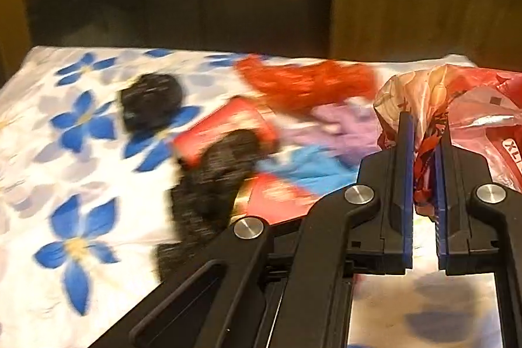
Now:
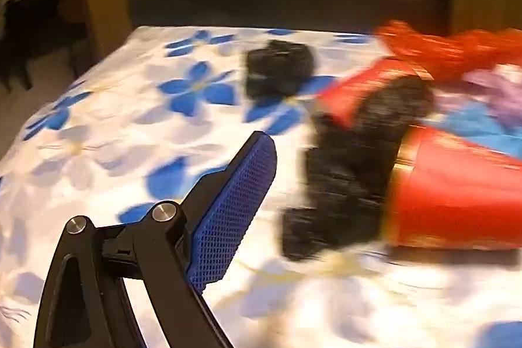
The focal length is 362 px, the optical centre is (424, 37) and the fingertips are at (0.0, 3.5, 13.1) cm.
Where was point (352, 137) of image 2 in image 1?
[198, 187]
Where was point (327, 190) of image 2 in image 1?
[185, 231]
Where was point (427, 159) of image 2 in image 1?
[258, 208]
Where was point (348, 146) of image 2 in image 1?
[197, 193]
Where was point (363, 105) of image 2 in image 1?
[203, 160]
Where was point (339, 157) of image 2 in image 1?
[191, 203]
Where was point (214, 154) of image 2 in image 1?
[100, 192]
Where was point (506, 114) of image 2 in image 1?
[347, 151]
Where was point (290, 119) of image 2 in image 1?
[160, 154]
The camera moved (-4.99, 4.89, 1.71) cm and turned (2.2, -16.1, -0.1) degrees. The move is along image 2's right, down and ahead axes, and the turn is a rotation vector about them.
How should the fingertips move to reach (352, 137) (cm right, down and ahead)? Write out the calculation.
In image 1: (198, 187)
Lens distortion: too large to triangulate
Depth by eye: about 19.5 cm
Right of the camera: about -4.0 cm
Down from the camera: about 5.6 cm
Offset = (right, down, depth) - fingertips = (-4.0, 5.6, 19.5) - (0.0, 3.5, 13.1) = (-4.0, 2.1, 6.4) cm
Is that point where the fingertips would close? no
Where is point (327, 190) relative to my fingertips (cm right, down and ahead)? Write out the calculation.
In image 1: (185, 231)
Lens distortion: too large to triangulate
Depth by eye: about 18.6 cm
Right of the camera: about -5.5 cm
Down from the camera: about 8.6 cm
Offset = (right, down, depth) - fingertips = (-5.5, 8.6, 18.6) - (0.0, 3.5, 13.1) = (-5.5, 5.1, 5.5) cm
Is that point where the fingertips would close? no
